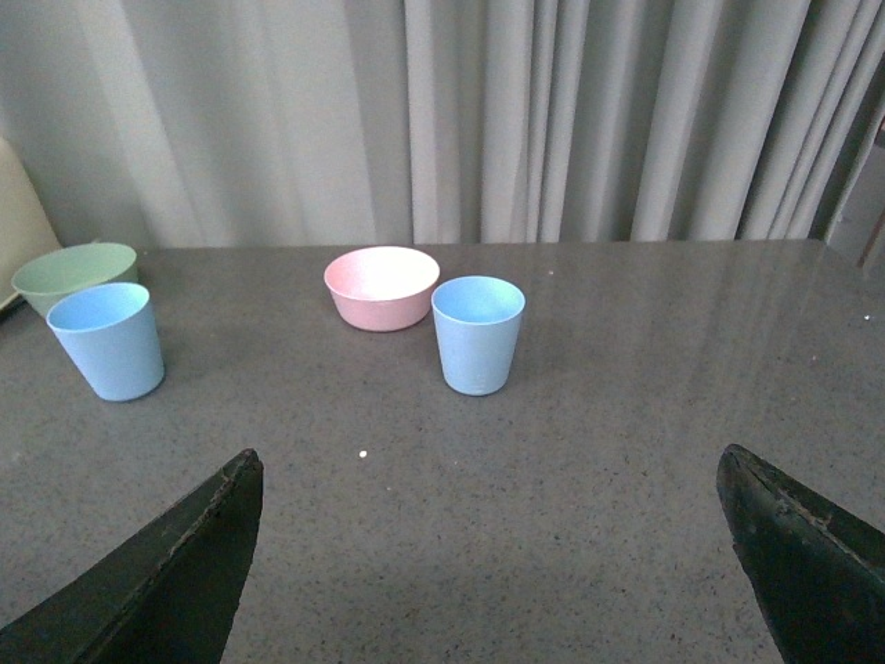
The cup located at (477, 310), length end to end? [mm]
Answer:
Around 106 millimeters, longest side.
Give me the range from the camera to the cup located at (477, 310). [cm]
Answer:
Looks like 49.8 centimeters.
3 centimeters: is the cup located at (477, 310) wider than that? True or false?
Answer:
True.
